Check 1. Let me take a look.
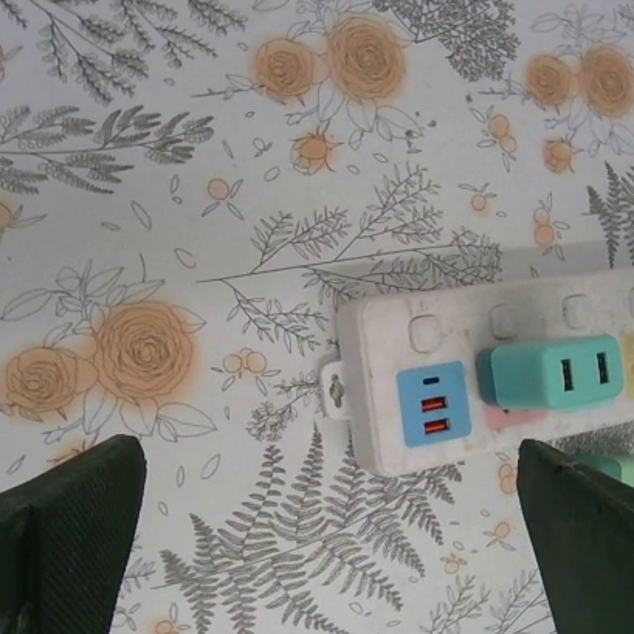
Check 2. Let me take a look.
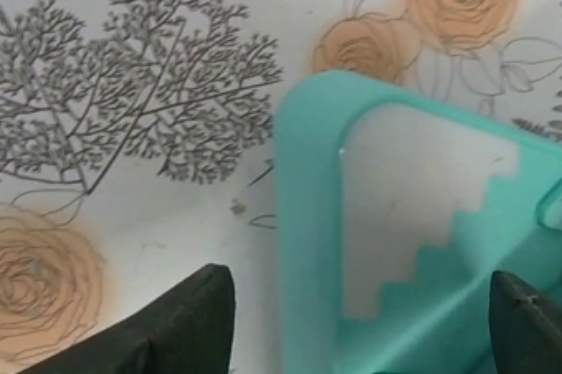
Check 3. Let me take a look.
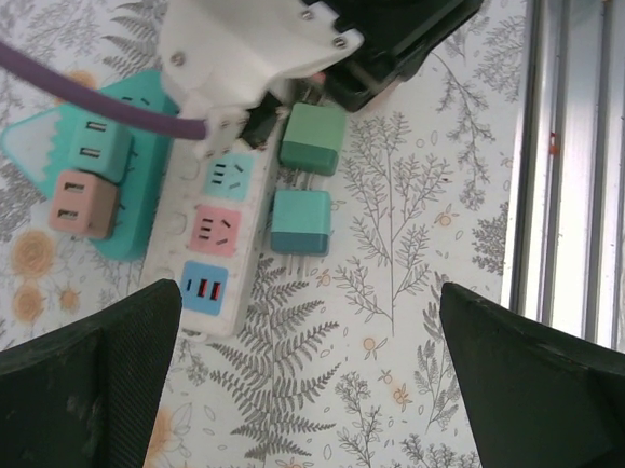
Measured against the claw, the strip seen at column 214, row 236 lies left.
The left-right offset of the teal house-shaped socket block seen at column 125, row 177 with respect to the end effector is 13.9 cm left.
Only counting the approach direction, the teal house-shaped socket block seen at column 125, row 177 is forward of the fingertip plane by 15.7 cm.
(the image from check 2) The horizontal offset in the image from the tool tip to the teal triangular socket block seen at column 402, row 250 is 0.9 cm right.
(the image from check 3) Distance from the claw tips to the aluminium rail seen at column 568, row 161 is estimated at 26.1 cm.
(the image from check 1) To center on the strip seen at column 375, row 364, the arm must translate right.
